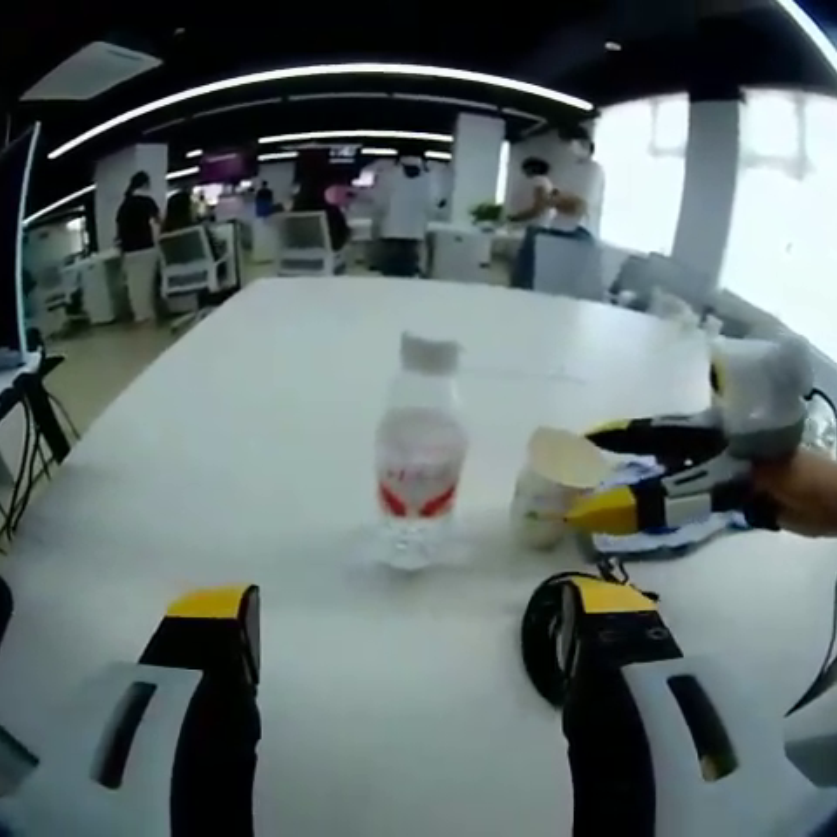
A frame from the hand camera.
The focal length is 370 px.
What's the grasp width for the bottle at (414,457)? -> About 2.1 inches
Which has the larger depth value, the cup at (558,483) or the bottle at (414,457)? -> The cup
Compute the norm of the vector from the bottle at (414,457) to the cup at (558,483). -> About 4.5 inches
